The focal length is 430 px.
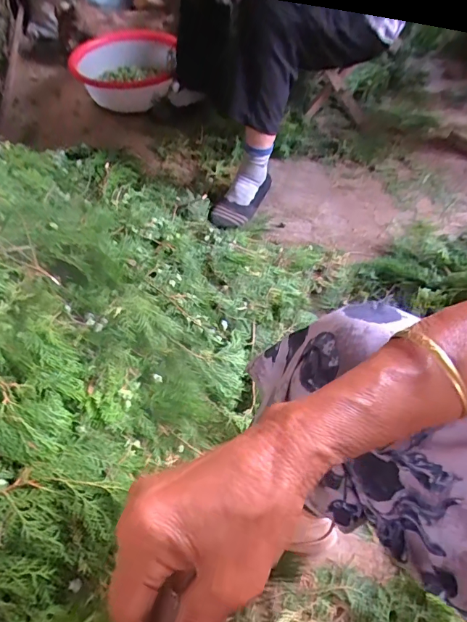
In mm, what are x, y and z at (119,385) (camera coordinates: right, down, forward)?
(-168, 109, 626)

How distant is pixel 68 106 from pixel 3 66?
0.826ft

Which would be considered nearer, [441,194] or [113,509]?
[113,509]

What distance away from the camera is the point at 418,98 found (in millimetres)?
1372

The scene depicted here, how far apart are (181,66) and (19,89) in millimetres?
558

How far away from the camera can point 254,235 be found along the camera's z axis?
3.179ft

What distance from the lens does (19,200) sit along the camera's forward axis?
782 mm

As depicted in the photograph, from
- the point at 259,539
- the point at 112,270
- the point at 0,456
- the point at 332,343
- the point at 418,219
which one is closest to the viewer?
the point at 259,539

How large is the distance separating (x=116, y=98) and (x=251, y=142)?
22.42 inches

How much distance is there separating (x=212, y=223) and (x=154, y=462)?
53.7 centimetres

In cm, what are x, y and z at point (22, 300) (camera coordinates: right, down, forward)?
(-30.2, -1.5, 60.9)

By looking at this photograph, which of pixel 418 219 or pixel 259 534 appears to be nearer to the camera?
pixel 259 534

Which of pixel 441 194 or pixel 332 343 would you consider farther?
pixel 441 194

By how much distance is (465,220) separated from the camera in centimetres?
100.0

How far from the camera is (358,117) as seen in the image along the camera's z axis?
1226 mm

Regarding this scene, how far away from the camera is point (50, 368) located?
57.7cm

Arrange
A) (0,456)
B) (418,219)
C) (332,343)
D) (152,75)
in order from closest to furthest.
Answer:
1. (332,343)
2. (0,456)
3. (418,219)
4. (152,75)

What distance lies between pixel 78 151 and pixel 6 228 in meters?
0.410

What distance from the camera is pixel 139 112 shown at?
126.5 centimetres

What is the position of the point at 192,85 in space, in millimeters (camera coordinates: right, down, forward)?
(-110, -609, 1148)

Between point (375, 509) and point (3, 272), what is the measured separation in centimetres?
57.1

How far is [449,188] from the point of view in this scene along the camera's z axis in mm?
1124

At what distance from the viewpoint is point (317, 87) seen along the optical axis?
113.4cm
